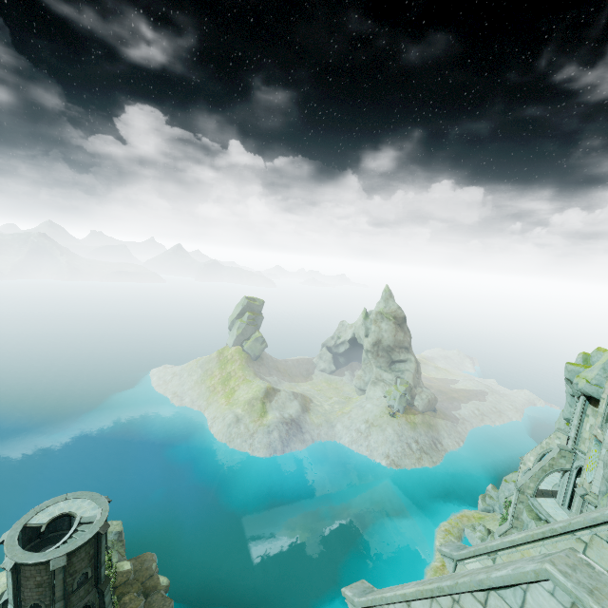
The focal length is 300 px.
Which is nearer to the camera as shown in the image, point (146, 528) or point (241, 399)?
point (146, 528)

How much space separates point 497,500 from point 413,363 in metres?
33.4

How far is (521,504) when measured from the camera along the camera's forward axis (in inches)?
1364

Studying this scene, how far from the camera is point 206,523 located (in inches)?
1994

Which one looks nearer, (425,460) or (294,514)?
(294,514)

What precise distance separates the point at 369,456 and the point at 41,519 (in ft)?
174

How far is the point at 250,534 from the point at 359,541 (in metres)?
17.6

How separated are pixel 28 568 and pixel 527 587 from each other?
33.9m

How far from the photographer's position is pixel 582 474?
27.1 meters

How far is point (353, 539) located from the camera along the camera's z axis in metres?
48.8

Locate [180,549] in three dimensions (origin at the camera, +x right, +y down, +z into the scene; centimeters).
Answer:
(-1853, 3698, 4578)

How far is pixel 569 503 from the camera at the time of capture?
3319 centimetres

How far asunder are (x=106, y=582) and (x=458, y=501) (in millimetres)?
56328

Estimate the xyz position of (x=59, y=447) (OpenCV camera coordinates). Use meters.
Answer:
(-50.87, 29.93, 63.22)

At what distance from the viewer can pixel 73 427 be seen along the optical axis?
6888 centimetres

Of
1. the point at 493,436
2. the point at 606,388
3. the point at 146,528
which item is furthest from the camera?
the point at 493,436

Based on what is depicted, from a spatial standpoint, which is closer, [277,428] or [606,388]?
[606,388]

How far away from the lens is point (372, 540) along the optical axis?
47219mm

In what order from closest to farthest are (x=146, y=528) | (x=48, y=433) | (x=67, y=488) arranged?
(x=146, y=528) → (x=67, y=488) → (x=48, y=433)

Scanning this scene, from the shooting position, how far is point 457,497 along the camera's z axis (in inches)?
2303

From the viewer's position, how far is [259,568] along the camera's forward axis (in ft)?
147

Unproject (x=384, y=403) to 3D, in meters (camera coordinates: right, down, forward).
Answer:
(18.75, 23.19, 71.00)

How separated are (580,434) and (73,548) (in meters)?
48.1
